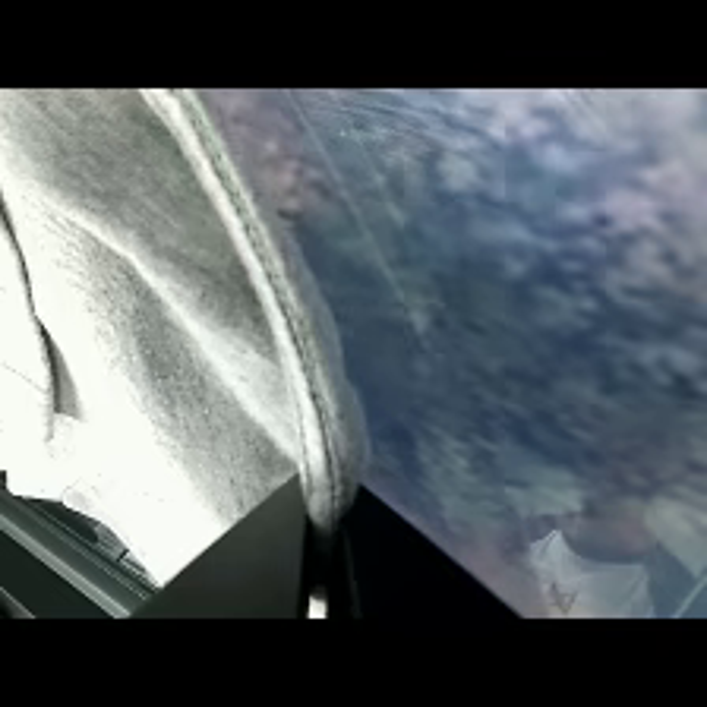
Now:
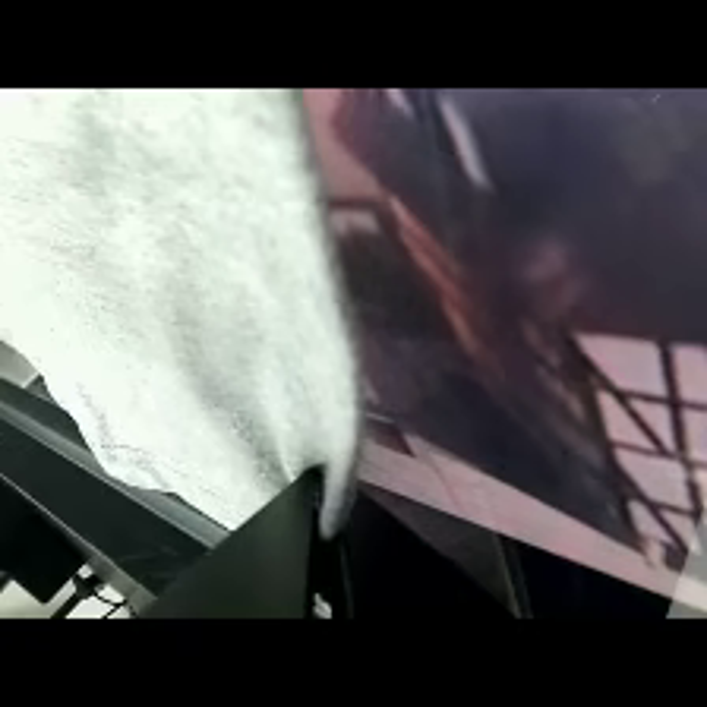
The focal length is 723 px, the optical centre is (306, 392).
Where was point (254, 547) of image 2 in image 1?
on the gripper
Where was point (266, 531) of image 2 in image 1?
on the gripper
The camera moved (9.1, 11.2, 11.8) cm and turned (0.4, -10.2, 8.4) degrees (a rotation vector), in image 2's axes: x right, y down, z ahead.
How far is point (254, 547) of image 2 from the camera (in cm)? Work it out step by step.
In image 1: it moves with the camera, so can't triangulate
Depth by eye ≈ 14.0 cm
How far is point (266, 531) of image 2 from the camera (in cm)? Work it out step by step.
In image 1: it moves with the camera, so can't triangulate
Depth by eye ≈ 14.8 cm
